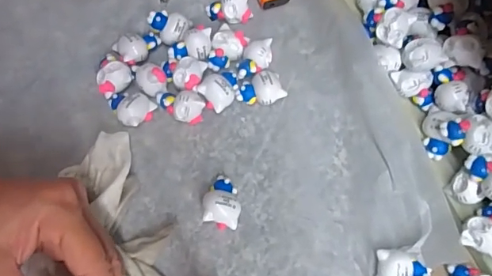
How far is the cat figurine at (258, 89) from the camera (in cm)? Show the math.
Endpoints: (236, 93), (287, 93)
True size ≈ 3.8 cm
Apparent size = 287 - 236 = 51 px
Focal length ≈ 460 px
Depth = focal length × true size / apparent size = 460 × 3.8 / 51 = 34.3 cm
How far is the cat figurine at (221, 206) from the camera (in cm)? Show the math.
Endpoints: (221, 175), (221, 229)
True size ≈ 3.6 cm
Apparent size = 229 - 175 = 54 px
Depth = focal length × true size / apparent size = 460 × 3.6 / 54 = 30.7 cm
